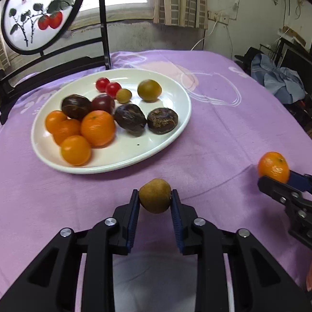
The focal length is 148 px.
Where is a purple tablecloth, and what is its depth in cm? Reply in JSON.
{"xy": [216, 120], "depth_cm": 22.6}
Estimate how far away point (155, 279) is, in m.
0.105
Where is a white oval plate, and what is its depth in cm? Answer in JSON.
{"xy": [168, 79], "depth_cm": 24.7}
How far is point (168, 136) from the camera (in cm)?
18.3
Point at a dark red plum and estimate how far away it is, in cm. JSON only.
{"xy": [103, 103], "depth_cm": 19.1}
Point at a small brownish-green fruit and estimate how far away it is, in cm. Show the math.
Pixel: (154, 195)
Endpoints: (138, 196), (170, 196)
Span in pixels = 170 − 138 = 32 px
Actual span ≈ 2.5 cm
Distance from the camera = focal length × actual span / span in pixels = 148 × 2.5 / 32 = 11.6 cm
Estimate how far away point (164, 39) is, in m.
0.758
